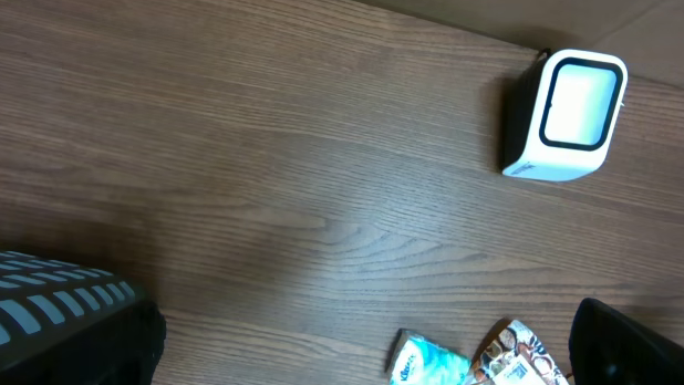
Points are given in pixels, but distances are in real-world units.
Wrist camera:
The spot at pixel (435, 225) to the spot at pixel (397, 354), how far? About 14.3 cm, straight-line.
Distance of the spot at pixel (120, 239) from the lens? Depth: 36.9 cm.
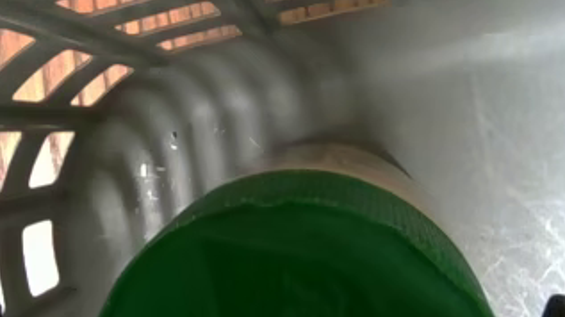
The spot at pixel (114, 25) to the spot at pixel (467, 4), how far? About 8.9 cm, straight-line.
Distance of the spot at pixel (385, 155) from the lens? Depth: 16.6 cm.
